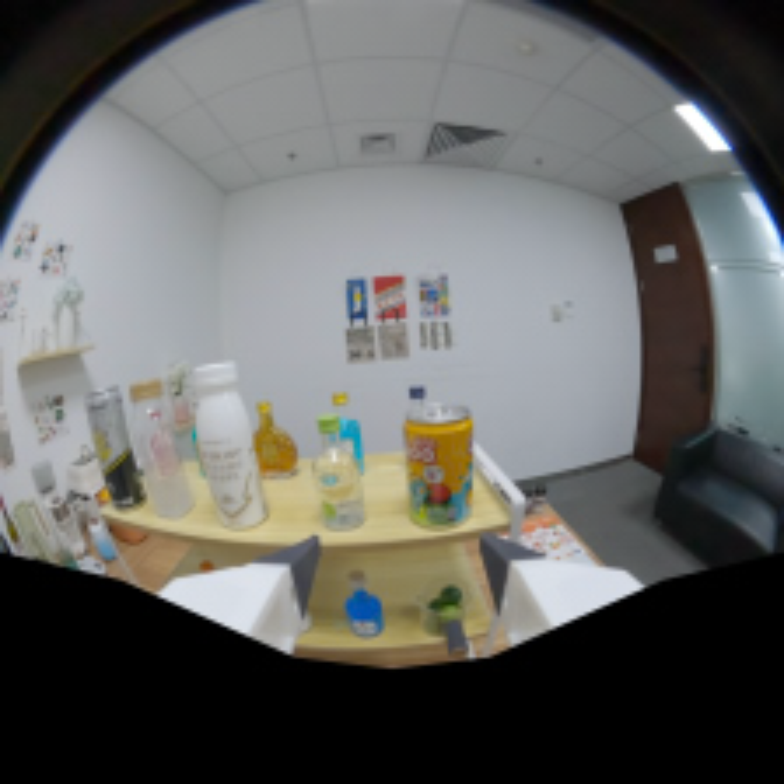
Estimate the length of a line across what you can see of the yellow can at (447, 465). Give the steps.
True span: about 4.8 cm
Opposite edges: (407, 465), (470, 465)
Apparent span = 470 - 407 = 63 px
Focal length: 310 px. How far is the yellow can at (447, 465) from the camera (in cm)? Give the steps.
Distance from the camera = focal length * true span / apparent span = 310 * 4.8 / 63 = 23.6 cm
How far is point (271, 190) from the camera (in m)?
1.785
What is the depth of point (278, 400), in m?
2.050
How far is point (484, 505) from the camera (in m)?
0.261
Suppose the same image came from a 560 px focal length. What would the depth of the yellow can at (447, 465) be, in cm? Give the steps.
Distance from the camera = focal length * true span / apparent span = 560 * 4.8 / 63 = 42.7 cm
